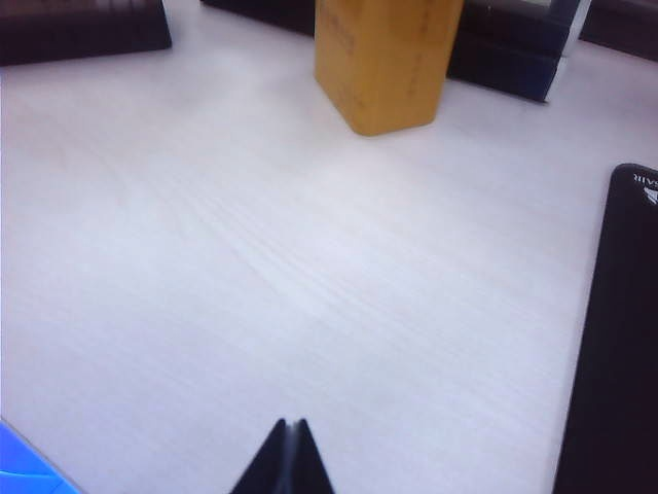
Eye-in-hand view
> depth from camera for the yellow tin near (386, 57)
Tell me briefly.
The yellow tin near (386, 57) sits about 256 mm away.
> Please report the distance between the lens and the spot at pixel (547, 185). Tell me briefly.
That's 269 mm.
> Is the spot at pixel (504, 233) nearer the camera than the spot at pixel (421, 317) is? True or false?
False
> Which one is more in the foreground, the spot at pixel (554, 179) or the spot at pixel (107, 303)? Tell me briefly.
The spot at pixel (107, 303) is in front.
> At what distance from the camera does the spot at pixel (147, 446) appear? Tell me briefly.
Somewhere near 163 mm.
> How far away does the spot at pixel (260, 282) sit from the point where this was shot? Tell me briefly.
213 mm from the camera.
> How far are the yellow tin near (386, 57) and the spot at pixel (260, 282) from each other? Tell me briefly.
Looks like 141 mm.
